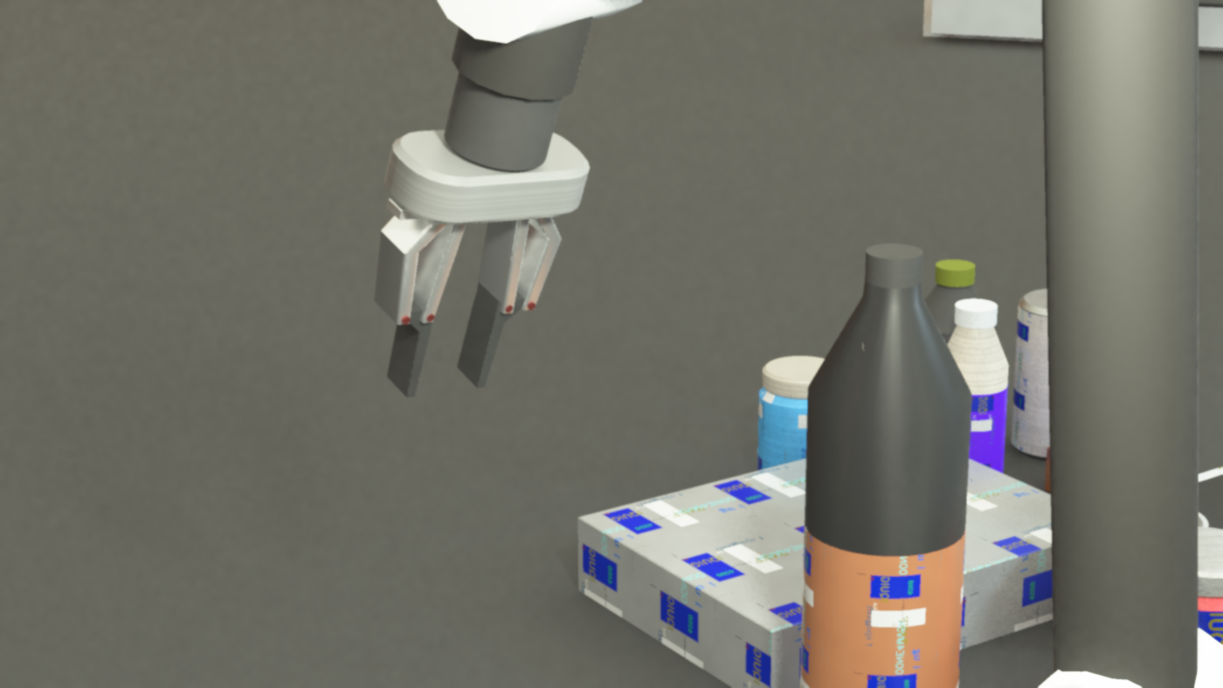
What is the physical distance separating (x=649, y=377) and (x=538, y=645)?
1.724 feet

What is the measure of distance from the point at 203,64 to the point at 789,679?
81.01 inches

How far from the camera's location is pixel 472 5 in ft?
3.693

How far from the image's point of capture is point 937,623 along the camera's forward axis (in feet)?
4.125

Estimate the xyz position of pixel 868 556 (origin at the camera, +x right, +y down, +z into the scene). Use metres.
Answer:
(0.137, 0.113, 1.238)

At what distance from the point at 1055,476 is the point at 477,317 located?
36.2 cm

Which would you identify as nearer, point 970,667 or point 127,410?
point 970,667

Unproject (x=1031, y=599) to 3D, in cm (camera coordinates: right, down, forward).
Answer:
(27.1, 16.5, 150.4)

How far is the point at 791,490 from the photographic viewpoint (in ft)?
5.228

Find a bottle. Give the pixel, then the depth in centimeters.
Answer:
(886,492), 122.4 centimeters

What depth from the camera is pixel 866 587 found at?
1243mm

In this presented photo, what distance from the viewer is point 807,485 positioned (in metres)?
1.263

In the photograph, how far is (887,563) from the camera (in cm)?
123.7

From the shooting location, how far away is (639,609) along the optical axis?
1.506m

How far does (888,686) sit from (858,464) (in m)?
0.129

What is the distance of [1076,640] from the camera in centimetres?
104.4

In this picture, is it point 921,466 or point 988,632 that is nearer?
point 921,466

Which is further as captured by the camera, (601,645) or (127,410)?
(127,410)
